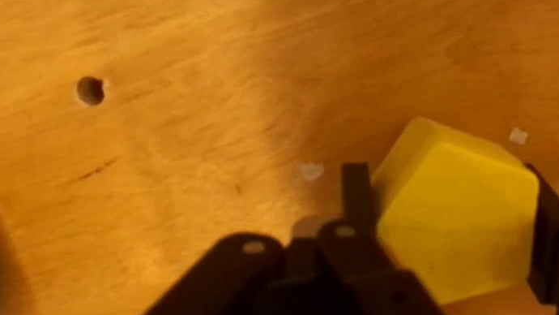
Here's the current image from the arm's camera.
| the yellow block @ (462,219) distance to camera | 5 inches. |
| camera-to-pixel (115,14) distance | 7 inches. |
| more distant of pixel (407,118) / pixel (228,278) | Pixel (407,118). |
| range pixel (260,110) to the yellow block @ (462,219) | 3 inches. |
